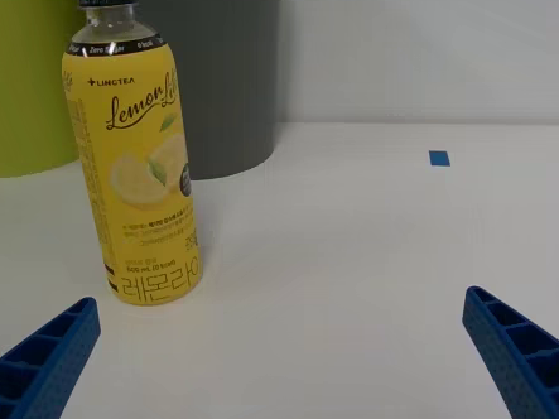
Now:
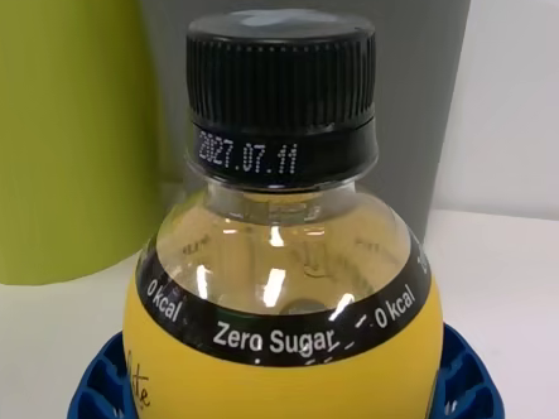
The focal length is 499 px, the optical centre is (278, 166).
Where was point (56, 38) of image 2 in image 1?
[24, 1]
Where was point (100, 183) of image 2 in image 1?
[55, 102]
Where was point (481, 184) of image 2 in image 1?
[319, 103]
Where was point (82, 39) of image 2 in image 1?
[40, 2]
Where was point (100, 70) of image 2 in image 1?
[52, 23]
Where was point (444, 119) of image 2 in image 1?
[270, 45]
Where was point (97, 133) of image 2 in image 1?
[52, 66]
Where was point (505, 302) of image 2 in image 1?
[321, 162]
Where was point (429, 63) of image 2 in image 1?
[248, 7]
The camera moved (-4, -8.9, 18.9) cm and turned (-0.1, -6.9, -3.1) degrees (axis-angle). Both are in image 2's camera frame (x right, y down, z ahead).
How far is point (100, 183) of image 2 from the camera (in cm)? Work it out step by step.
Match in image 1: (55, 102)
Lens distortion: small
Without the rotation = (55, 102) rotated by (0.1, 6.9, 3.1) degrees = (127, 94)
Shift in y = 94 − 183 = -89 px
Pixels from centre = 94 − 166 = -72 px
Depth = (focal length × move down − pixels from centre × move ahead) ÷ shift = (499 × (-8.9) − (-72) × 18.9) ÷ (-89) = (-4441.1 − (-1360.8)) ÷ (-89) = -3080.3 ÷ (-89) = 34.6 cm
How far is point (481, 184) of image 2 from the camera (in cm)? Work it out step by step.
Match in image 1: (319, 103)
Lens distortion: small
Without the rotation = (319, 103) rotated by (0.1, 6.9, 3.1) degrees = (384, 105)
Shift in x = 384 − 481 = -97 px
Pixels from centre = 384 − 278 = 106 px
Depth = (focal length × move right − pixels from centre × move ahead) ÷ shift = (499 × (-4) − 106 × 18.9) ÷ (-97) = (-1996 − 2003.4) ÷ (-97) = -3999.4 ÷ (-97) = 41.2 cm
